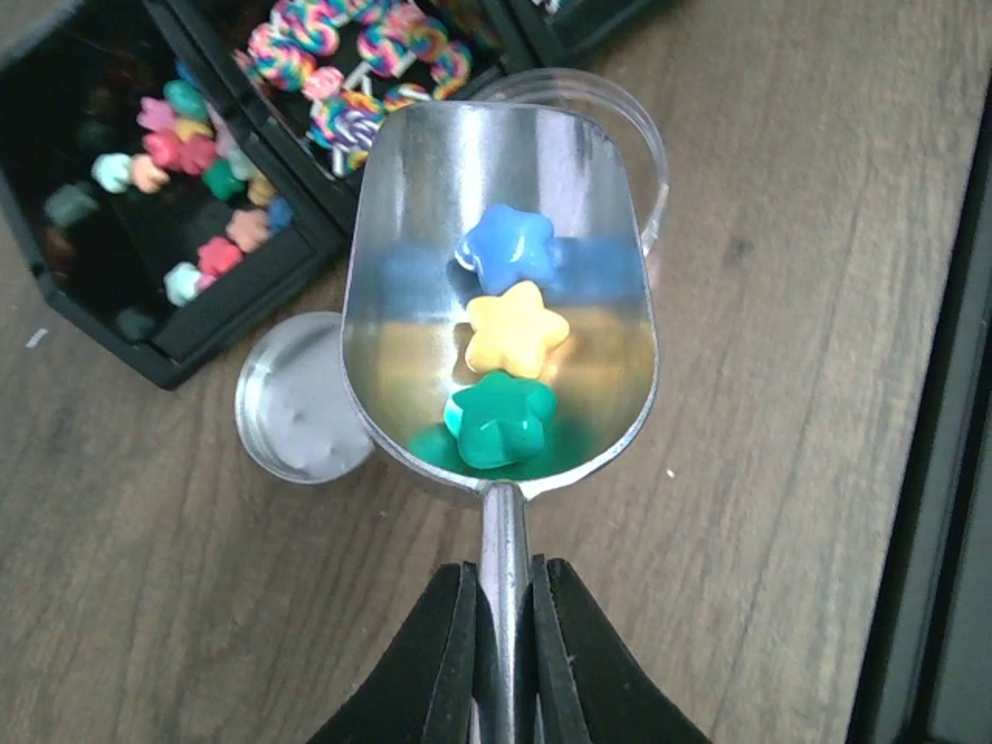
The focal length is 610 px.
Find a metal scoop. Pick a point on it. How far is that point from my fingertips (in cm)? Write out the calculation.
Where the fingertips would meet: at (506, 598), depth ≈ 9.5 cm
Metal scoop: at (445, 161), depth ≈ 14.2 cm
Forward = object depth − fingertip depth = 14.2 − 9.5 = 4.7 cm
Right of the fingertips ≈ -1.4 cm
Down from the fingertips ≈ -8.5 cm
Straight-line distance = √(forward² + right² + down²) = √(4.7² + (-1.4)² + (-8.5)²) = 9.8 cm
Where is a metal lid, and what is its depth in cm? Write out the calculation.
Pixel: (301, 430)
Edge pixels: (277, 327), (316, 483)
Size in pixels = √((316 − 277)² + (483 − 327)²) = 161 px
Actual size ≈ 8.6 cm
Depth = focal length × actual size / size in pixels = 610 × 8.6 / 161 = 32.6 cm
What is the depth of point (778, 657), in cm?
24.9
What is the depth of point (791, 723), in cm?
24.4
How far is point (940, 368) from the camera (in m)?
0.259
